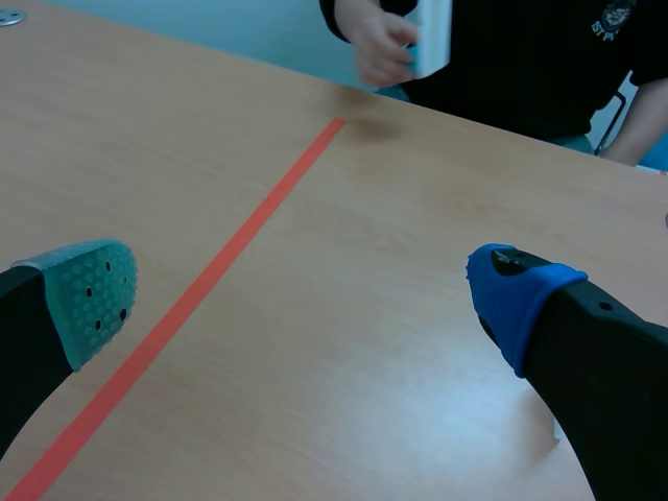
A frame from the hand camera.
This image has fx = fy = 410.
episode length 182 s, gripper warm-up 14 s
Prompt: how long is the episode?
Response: The episode is 182 s long.

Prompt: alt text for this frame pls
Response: A robot gripper's two covered fingertips over a wooden-looking tabletop, with a person in a dark top at the far side.

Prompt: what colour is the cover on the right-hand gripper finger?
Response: It's blue.

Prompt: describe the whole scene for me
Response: The view looks past two dark gripper fingers with rubbery covers at a light wood-coloured table with a strip of tape running across it. A person in a dark top is at the far edge, holding a pale object in one hand. Their face is out of frame.

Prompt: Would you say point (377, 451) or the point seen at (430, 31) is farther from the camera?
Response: Probably the point seen at (430, 31).

